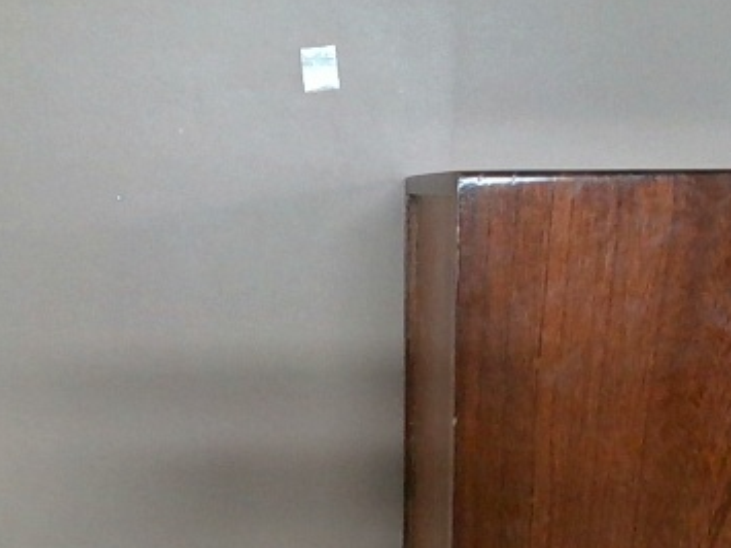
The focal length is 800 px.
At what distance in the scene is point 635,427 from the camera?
373 mm

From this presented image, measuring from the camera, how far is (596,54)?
0.563 meters

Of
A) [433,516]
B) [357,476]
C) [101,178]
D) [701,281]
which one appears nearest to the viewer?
[701,281]

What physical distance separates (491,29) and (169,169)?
23.9cm

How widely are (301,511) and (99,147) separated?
300mm

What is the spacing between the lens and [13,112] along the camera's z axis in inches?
21.09

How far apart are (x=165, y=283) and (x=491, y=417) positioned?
280 millimetres

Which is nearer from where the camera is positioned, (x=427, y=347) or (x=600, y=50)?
(x=427, y=347)

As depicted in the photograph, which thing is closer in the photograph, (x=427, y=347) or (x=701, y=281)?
(x=701, y=281)

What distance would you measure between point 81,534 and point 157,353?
15.1 cm

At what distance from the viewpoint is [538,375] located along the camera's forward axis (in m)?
0.367

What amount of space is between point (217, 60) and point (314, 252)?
0.483 ft

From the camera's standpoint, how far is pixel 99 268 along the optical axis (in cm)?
55.1

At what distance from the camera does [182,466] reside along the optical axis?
57.0cm

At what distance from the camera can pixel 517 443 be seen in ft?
1.212

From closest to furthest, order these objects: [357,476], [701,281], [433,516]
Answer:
[701,281] → [433,516] → [357,476]

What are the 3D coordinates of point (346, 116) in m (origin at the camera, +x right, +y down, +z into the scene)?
(-0.014, -0.108, 0.554)

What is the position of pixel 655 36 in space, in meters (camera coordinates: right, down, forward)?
(0.196, -0.161, 0.565)

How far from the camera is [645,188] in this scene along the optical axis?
363mm

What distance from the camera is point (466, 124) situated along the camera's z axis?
1.842 ft

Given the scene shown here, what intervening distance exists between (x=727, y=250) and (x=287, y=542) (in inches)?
14.58

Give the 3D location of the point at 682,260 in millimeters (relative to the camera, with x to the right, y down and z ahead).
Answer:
(139, -6, 367)

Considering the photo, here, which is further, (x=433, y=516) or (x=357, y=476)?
(x=357, y=476)
